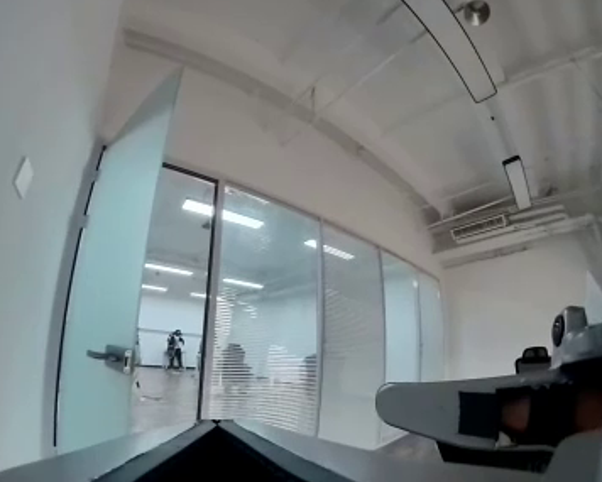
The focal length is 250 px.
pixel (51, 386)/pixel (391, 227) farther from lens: pixel (391, 227)
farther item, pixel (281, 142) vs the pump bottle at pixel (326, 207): Not in this picture
